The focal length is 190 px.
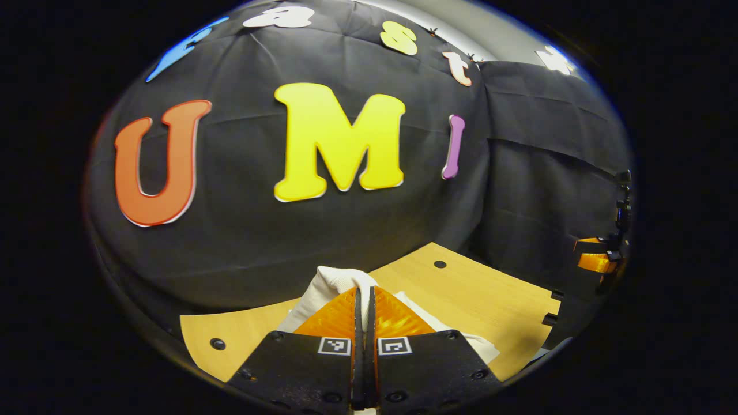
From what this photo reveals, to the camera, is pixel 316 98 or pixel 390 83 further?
pixel 390 83

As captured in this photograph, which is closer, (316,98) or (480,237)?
(316,98)

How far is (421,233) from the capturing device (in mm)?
686

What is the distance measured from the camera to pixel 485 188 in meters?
0.814

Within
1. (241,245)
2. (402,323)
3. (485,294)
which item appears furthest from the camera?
(485,294)

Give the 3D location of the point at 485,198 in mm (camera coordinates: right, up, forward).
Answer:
(629, 82, 837)

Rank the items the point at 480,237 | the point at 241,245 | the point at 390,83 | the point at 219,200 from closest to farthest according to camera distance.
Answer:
the point at 219,200
the point at 241,245
the point at 390,83
the point at 480,237

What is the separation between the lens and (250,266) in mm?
345

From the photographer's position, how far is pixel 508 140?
0.644 metres

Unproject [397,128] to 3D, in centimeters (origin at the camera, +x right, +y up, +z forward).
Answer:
(8.0, 25.0, 43.4)

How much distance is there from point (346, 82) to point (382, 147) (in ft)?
0.684

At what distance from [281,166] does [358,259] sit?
36.9 cm

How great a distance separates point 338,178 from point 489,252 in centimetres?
93.2

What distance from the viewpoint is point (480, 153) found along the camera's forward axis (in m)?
0.729

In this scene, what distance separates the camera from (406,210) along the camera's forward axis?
57.0cm

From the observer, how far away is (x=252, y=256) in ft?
1.124

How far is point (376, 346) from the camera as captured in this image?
0.061m

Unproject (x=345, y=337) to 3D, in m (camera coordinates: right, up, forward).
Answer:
(-0.011, -0.069, 0.069)

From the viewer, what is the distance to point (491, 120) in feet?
2.218

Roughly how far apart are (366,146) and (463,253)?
2.819 feet

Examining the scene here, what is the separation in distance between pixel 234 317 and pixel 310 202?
42.8cm

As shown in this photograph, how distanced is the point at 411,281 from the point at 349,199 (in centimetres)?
35.9

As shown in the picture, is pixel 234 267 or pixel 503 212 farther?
pixel 503 212
